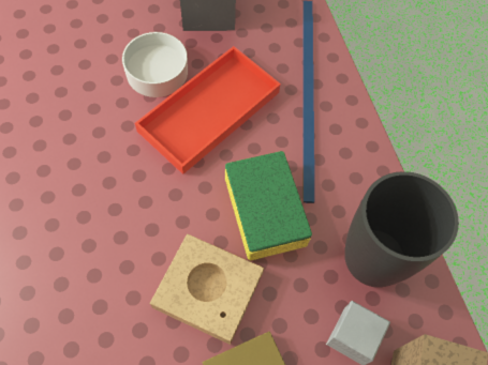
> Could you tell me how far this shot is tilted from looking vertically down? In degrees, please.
Approximately 26 deg
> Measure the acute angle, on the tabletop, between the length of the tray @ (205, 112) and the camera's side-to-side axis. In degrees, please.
Approximately 46 deg
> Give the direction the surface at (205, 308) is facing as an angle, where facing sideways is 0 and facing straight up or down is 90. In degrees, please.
Approximately 90 deg
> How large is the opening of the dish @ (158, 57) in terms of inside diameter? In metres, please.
Approximately 0.06 metres
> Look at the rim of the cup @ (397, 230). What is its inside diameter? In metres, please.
Approximately 0.07 metres
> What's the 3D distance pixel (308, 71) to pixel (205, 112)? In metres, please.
Approximately 0.12 metres
